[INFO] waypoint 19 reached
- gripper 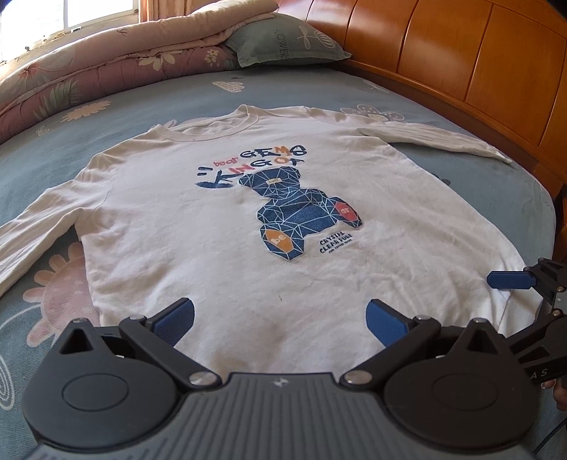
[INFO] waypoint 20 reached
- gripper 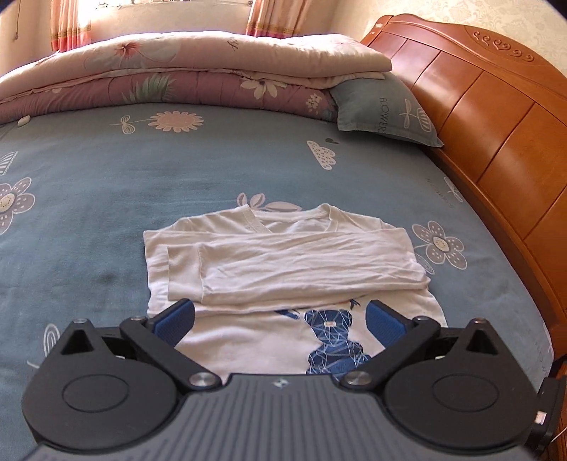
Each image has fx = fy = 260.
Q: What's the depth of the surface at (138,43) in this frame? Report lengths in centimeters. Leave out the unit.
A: 54.9
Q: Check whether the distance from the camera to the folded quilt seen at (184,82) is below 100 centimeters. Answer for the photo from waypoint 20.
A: Yes
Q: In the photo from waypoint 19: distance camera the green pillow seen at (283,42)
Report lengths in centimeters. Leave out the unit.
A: 69.6
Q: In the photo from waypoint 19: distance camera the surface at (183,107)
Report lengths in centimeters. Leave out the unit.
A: 45.7
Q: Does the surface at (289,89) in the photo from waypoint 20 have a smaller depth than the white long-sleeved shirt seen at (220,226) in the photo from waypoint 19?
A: No
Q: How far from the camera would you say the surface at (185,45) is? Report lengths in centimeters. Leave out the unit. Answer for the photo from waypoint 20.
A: 59.6
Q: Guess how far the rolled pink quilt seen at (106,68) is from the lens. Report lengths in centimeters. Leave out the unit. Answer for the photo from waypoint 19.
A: 55.6
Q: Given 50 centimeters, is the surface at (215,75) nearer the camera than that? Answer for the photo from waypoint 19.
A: No
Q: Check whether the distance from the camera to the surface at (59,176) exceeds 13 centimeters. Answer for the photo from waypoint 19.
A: Yes
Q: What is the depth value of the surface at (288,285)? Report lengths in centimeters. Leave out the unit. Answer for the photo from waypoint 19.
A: 19.3
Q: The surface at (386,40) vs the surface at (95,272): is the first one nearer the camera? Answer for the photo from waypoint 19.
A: No
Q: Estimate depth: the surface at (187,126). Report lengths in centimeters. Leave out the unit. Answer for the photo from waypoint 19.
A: 38.0
